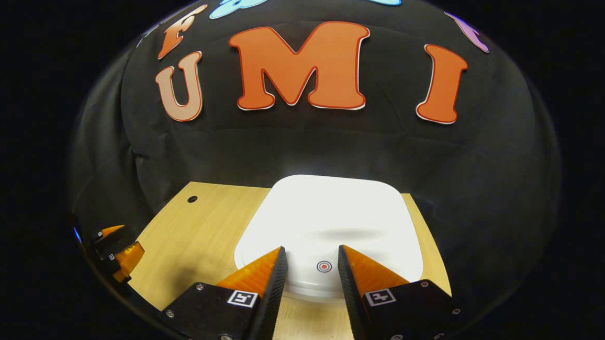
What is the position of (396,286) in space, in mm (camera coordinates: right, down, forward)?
(50, 69, 57)

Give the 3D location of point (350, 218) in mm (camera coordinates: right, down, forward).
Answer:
(62, 71, 199)

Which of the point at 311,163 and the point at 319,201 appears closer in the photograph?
the point at 319,201

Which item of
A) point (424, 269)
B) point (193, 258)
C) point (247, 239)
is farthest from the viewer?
point (193, 258)

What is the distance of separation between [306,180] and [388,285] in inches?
8.08

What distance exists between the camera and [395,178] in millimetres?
547

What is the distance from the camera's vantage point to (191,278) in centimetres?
31.4

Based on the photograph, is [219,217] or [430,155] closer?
[430,155]

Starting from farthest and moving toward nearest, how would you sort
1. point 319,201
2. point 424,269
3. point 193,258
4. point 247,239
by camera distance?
point 193,258 → point 424,269 → point 319,201 → point 247,239

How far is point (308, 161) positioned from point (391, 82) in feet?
1.228

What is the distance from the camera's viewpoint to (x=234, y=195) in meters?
0.679

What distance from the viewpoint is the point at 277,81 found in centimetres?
36.6

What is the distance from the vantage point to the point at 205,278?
0.319 m

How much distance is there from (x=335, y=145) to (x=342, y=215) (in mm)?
322

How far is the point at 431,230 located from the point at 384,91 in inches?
27.97

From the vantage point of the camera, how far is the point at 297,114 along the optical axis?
43.3 centimetres

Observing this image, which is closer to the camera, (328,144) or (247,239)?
(247,239)

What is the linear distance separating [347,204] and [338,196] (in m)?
0.019

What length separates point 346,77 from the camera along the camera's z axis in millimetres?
333

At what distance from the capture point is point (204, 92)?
1.322 feet

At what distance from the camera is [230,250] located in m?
0.420

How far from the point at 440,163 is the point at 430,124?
0.634 feet

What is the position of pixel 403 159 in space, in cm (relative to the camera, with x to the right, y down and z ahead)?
(33.2, -4.3, 48.2)
